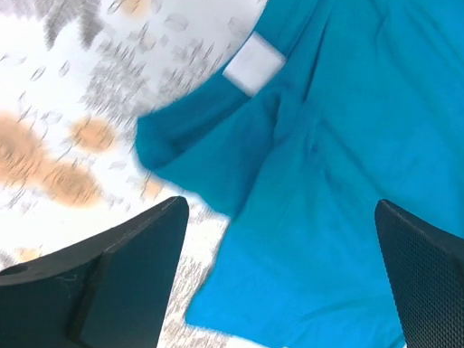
The separation between the fingertips and the white label measures 0.082 m.
The gripper's remaining advance to be level with the teal fabric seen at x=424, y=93 is 0.080 m.
Lining my fingers up with the teal fabric takes a sideways move of 0.083 m right.
